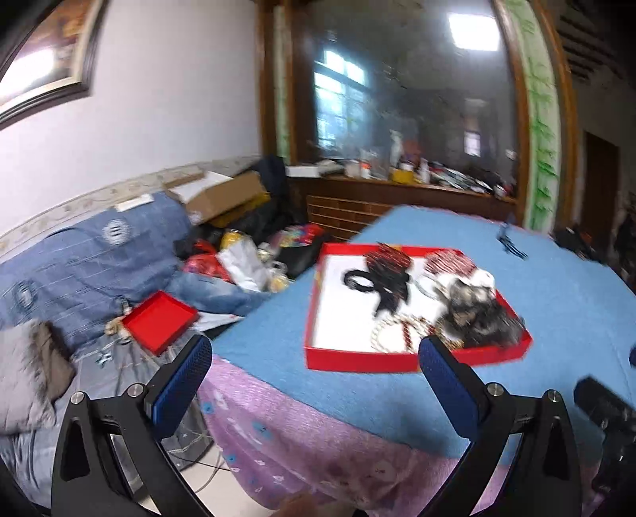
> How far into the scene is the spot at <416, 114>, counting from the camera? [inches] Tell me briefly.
The camera is separated from the spot at <416, 114> by 38.9 in.
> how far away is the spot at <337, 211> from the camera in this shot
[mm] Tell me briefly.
Along the camera's viewing axis, the spot at <337, 211> is 1261 mm out.
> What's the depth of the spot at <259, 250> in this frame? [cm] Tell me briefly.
From the viewpoint of this photo, the spot at <259, 250> is 110.0 cm away.
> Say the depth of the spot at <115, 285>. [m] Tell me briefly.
The spot at <115, 285> is at a depth of 0.793 m.
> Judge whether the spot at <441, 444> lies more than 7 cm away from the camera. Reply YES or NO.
YES
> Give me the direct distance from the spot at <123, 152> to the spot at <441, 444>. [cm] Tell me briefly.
As the crow flies, the spot at <123, 152> to the spot at <441, 444> is 156.8 cm.
